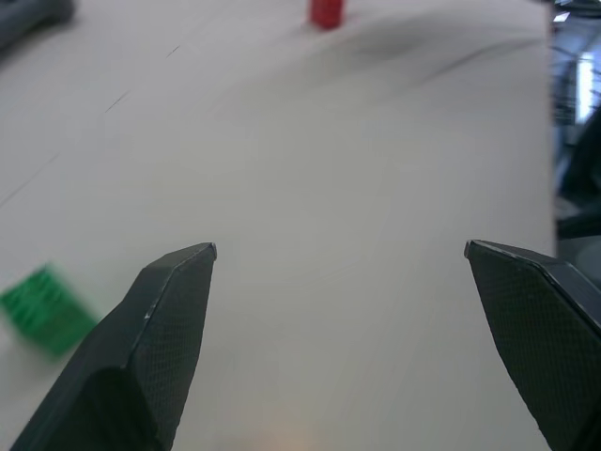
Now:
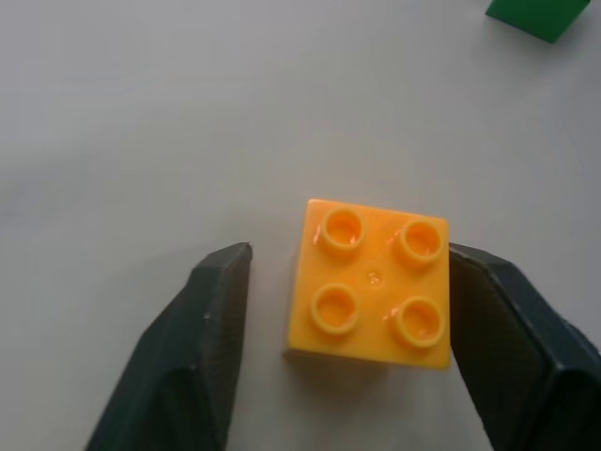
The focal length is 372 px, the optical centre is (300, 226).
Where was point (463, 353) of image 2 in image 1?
on the gripper
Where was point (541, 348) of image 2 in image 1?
on the gripper
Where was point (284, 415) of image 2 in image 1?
out of view
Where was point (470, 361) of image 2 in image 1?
on the gripper
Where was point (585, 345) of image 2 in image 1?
on the gripper
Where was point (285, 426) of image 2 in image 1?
out of view
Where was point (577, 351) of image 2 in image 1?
on the gripper
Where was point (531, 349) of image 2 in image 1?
on the gripper
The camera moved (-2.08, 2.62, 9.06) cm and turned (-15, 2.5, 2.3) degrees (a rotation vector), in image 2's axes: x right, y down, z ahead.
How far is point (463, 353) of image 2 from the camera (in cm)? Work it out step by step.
Match in image 1: it moves with the camera, so can't triangulate
Depth ≈ 8.6 cm
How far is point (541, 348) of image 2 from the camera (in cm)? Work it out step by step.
Match in image 1: it moves with the camera, so can't triangulate
Depth ≈ 6.0 cm
